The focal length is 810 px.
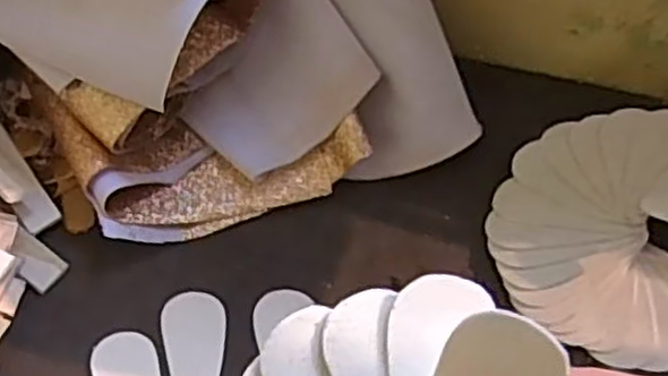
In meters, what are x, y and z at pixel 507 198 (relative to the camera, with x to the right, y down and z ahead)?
(0.089, 0.007, 0.451)

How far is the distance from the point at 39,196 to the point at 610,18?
1.055 feet

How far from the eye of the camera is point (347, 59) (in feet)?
1.436

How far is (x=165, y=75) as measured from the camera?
1.259ft

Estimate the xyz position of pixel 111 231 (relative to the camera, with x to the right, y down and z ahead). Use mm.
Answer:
(-113, 22, 397)

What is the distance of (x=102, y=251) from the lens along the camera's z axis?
41.7cm

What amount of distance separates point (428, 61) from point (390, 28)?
0.091ft

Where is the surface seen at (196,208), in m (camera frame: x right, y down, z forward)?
(-0.074, 0.011, 0.427)

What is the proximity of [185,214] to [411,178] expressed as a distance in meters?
0.125

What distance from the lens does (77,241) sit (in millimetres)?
416

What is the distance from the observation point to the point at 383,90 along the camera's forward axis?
17.39 inches

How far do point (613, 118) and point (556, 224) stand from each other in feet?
0.225

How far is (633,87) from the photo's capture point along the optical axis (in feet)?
1.650

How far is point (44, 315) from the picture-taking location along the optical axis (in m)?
0.388

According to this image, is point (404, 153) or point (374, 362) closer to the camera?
point (374, 362)

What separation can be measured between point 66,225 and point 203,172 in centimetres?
8.0

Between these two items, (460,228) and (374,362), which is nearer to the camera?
(374,362)

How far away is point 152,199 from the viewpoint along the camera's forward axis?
0.421m

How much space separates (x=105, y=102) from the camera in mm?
406

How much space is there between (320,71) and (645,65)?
18.3 cm
